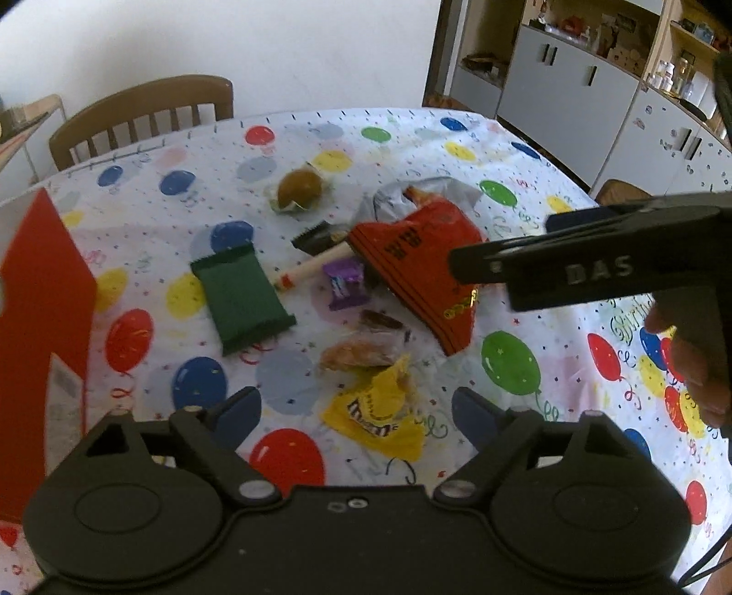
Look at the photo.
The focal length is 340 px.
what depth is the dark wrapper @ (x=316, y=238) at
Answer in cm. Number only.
24.2
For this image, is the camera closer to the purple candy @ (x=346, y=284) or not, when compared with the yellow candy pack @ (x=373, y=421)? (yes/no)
No
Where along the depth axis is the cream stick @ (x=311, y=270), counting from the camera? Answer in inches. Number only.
9.3
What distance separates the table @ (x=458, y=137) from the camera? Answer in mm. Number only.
435
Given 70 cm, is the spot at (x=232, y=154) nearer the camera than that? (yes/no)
Yes
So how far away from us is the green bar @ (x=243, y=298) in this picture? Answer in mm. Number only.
227
